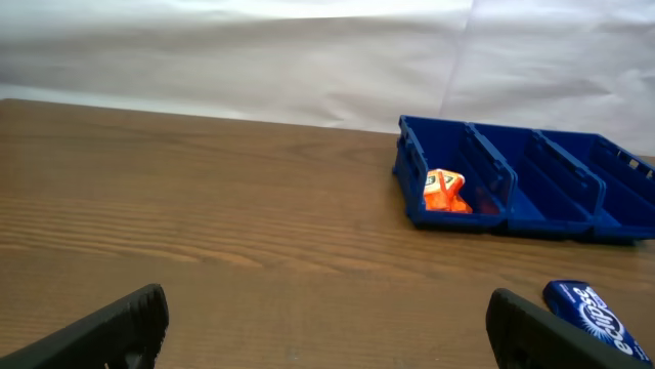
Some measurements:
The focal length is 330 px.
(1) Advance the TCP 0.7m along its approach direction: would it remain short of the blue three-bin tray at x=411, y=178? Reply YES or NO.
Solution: NO
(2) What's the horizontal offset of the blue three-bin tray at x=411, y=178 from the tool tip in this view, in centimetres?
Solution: right: 9.0cm
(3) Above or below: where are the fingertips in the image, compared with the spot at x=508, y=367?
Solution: above
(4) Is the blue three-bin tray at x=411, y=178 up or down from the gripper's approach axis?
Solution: down
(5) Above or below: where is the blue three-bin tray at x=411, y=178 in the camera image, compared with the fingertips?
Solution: above
